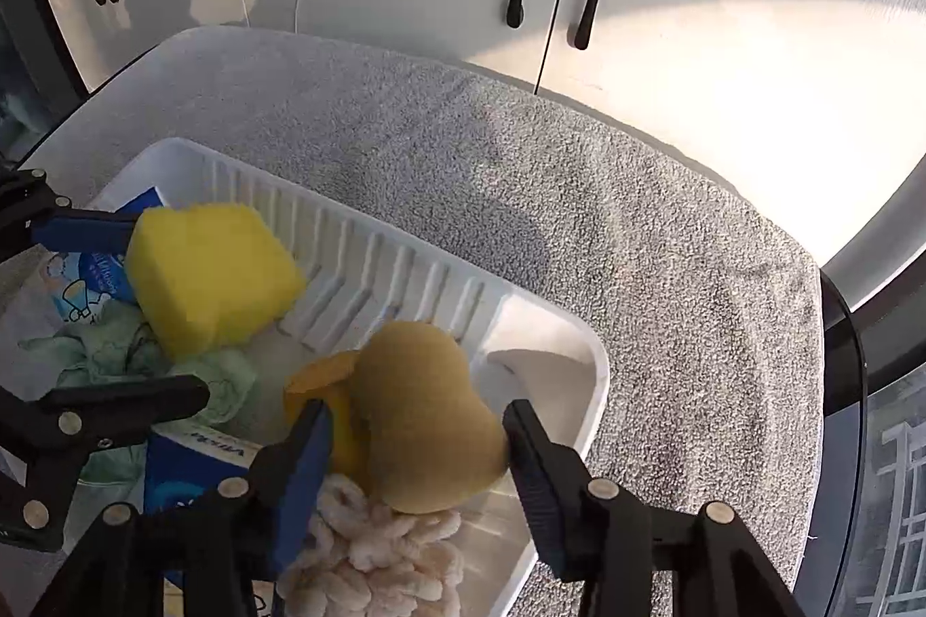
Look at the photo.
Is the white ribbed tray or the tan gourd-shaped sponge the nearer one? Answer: the tan gourd-shaped sponge
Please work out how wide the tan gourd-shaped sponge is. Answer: 3.2 cm
